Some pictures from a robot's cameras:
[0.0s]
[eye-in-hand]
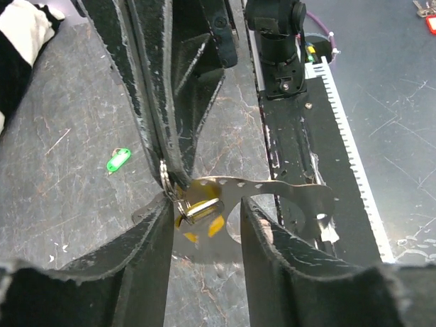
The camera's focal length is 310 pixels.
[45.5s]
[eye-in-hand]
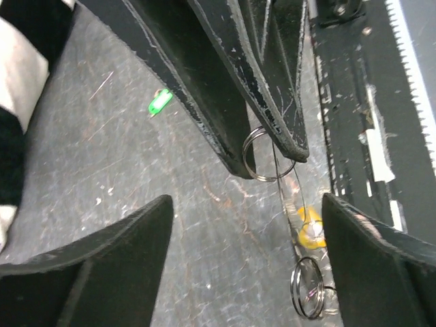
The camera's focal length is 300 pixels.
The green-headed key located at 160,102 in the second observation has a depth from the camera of 502mm.
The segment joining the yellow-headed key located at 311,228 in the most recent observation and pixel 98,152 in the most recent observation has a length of 367mm.
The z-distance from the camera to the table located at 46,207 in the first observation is 511mm.
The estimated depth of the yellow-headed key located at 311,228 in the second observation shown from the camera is 342mm.
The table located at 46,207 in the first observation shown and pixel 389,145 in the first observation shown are 557mm apart.
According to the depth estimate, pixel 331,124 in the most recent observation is 379mm from the camera.
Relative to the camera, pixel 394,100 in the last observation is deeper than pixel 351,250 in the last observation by 256mm.
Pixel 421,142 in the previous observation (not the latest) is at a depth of 448mm.
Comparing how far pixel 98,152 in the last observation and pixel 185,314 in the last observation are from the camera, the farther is pixel 98,152 in the last observation.
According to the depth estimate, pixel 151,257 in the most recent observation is 118mm from the camera.
